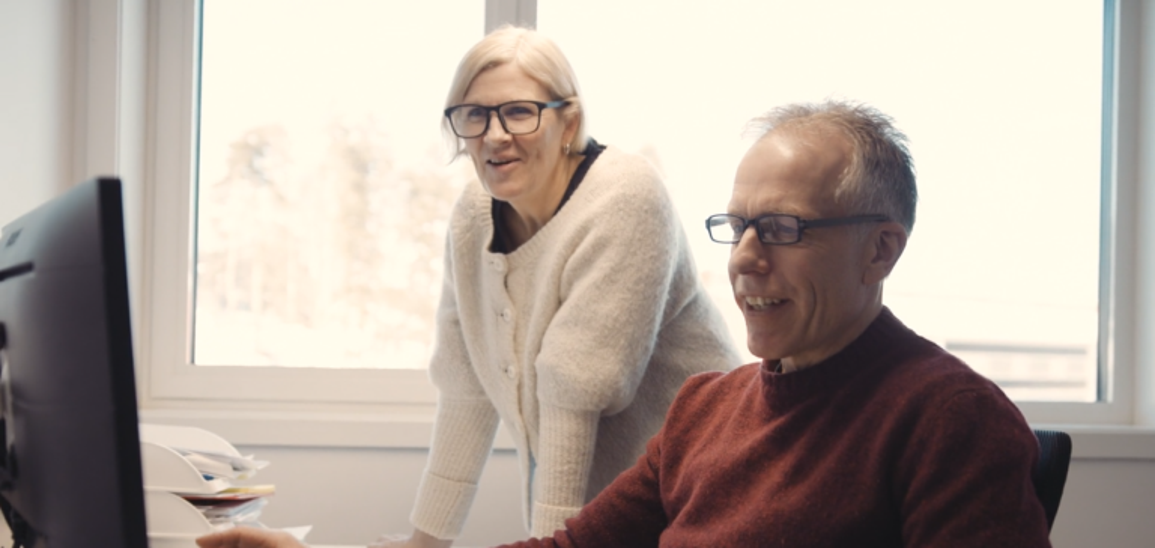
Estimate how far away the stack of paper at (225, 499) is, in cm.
151.0
